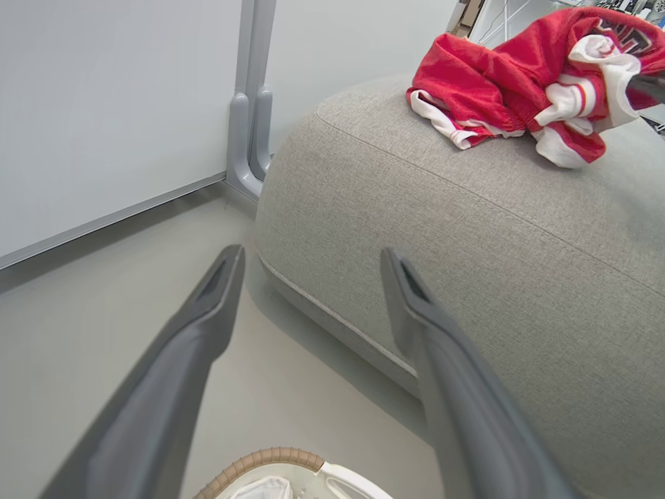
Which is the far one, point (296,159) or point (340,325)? point (340,325)
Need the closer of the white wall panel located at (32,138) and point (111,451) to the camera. point (111,451)
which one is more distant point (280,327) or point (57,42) point (280,327)
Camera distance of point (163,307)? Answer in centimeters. 49.0 cm
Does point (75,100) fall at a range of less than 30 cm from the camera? nope
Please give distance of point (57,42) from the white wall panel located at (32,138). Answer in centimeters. 11.2 cm
